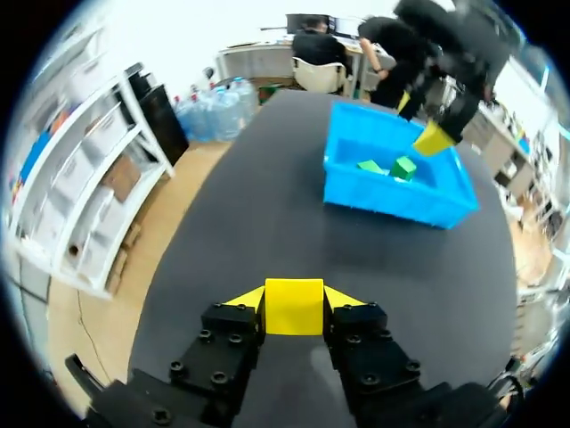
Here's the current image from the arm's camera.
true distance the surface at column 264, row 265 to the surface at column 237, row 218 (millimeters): 76
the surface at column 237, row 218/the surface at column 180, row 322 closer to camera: surface at column 180, row 322
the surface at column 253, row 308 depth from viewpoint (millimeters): 85
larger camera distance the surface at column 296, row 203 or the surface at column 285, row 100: surface at column 285, row 100
